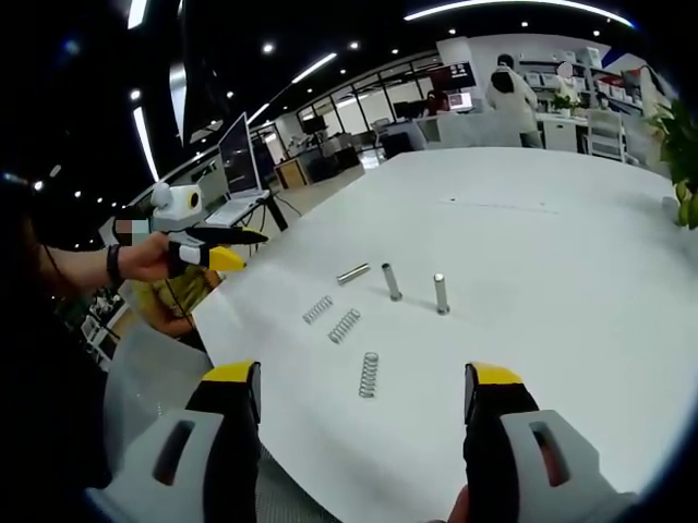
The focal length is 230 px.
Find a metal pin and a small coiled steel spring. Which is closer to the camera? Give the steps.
Metal pin: pixel (396, 294), depth: about 31.7 cm
Small coiled steel spring: pixel (325, 302), depth: about 36.9 cm
Depths: 31.7 < 36.9
Closer: metal pin
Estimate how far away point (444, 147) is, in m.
1.05
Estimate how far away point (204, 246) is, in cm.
23.2
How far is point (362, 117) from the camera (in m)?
4.94
